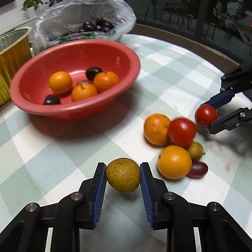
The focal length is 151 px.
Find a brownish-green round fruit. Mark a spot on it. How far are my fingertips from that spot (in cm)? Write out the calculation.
Where the fingertips would meet: pixel (122, 170), depth ≈ 13.1 cm
Brownish-green round fruit: pixel (123, 174), depth ≈ 10.5 cm
Ahead = object depth - fingertip depth = 10.5 - 13.1 = -2.6 cm
Right of the fingertips ≈ 0.1 cm
Down from the fingertips ≈ -0.3 cm
Straight-line distance = √(ahead² + right² + down²) = √((-2.6)² + 0.1² + (-0.3)²) = 2.6 cm
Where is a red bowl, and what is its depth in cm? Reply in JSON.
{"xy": [120, 53], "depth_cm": 23.0}
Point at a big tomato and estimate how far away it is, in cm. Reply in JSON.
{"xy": [182, 132], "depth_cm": 14.0}
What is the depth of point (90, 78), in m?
0.239
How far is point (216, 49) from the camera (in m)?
1.674
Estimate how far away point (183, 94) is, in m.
0.242
